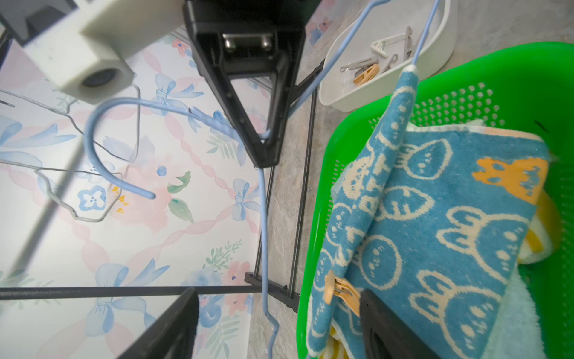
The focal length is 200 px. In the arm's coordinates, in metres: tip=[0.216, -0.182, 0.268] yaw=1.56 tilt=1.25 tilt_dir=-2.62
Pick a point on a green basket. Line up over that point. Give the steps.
Green basket: at (517, 84)
Where the gripper would land: (432, 295)
Error right in the picture: about 0.103 m
Error up in the picture: about 0.160 m
Picture right, in the arm's axes = (cos(yaw), sin(yaw)) = (cos(1.56), sin(1.56)) = (0.011, 1.000)
Picture up, in the arm's axes = (-sin(yaw), cos(yaw)) = (-1.000, 0.011)
Move = error right * picture right + error up * picture up = 0.103 * (0.011, 1.000) + 0.160 * (-1.000, 0.011) = (-0.159, 0.105) m
Goal = tip + move = (0.216, -0.182) + (-0.159, 0.105) = (0.057, -0.077) m
Distance to move = sqrt((-0.159)^2 + 0.105^2) = 0.191 m
Lined up already (within 0.02 m)? 0.191 >= 0.02, so no
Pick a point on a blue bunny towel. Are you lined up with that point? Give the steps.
Blue bunny towel: at (427, 228)
Where the gripper would land: (432, 295)
Error right in the picture: about 0.009 m, after correcting for the viewing angle (in raw pixels, the point is left of the landing spot)
Error up in the picture: about 0.051 m
Picture right, in the arm's axes = (cos(yaw), sin(yaw)) = (cos(1.56), sin(1.56)) = (0.011, 1.000)
Picture up, in the arm's axes = (-sin(yaw), cos(yaw)) = (-1.000, 0.011)
Move = error right * picture right + error up * picture up = 0.009 * (0.011, 1.000) + 0.051 * (-1.000, 0.011) = (-0.051, 0.010) m
Goal = tip + move = (0.216, -0.182) + (-0.051, 0.010) = (0.165, -0.172) m
Distance to move = sqrt((-0.051)^2 + 0.010^2) = 0.052 m
Lined up (within 0.02 m)? 0.052 >= 0.02, so no
